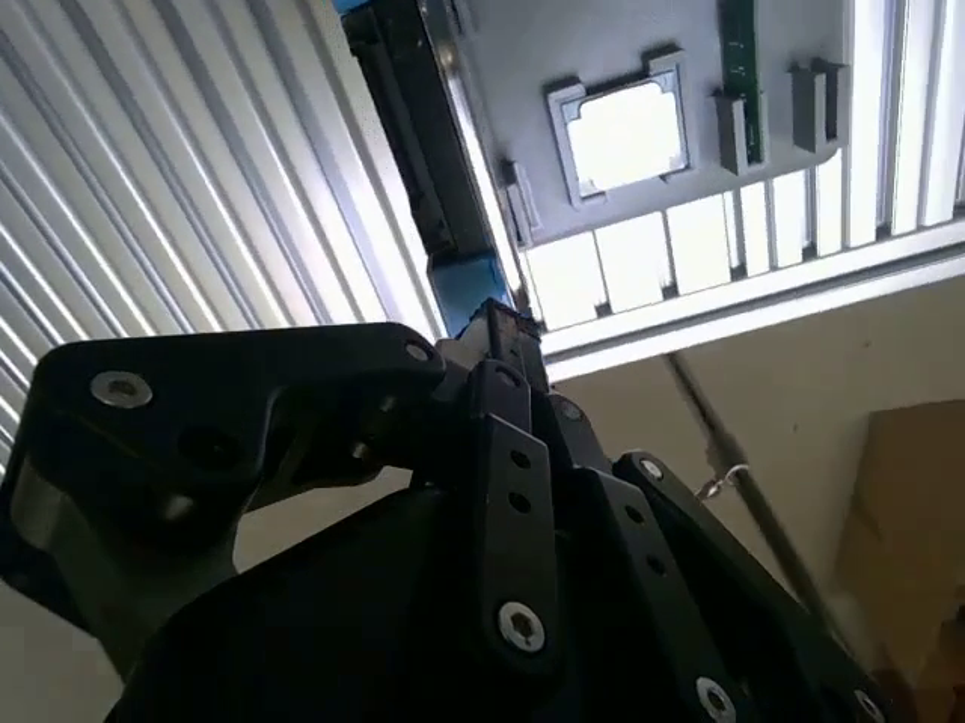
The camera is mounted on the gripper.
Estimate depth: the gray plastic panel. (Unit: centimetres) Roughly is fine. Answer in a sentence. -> The depth is 27 centimetres.
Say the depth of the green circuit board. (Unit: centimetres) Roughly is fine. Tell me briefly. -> Maybe 26 centimetres.
